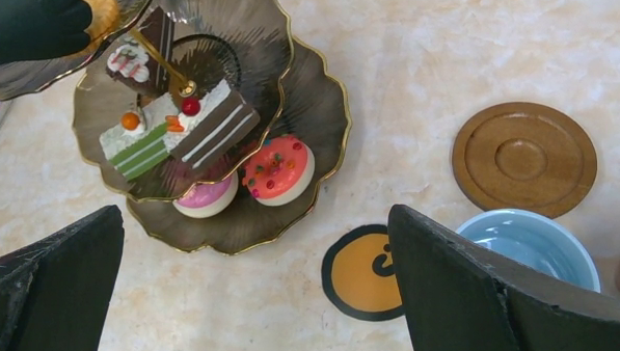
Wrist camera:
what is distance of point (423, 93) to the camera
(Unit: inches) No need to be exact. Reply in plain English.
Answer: Seen from the camera, point (423, 93) lies at a depth of 18 inches.
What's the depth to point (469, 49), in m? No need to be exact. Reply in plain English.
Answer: The distance between the lens and point (469, 49) is 0.46 meters.
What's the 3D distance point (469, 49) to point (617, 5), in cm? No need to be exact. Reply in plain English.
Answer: As the crow flies, point (469, 49) to point (617, 5) is 14 centimeters.
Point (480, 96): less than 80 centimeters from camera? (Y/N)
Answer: Y
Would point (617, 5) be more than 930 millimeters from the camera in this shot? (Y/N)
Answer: N
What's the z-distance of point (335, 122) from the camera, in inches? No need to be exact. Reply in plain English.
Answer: The camera sees point (335, 122) at a depth of 17 inches.
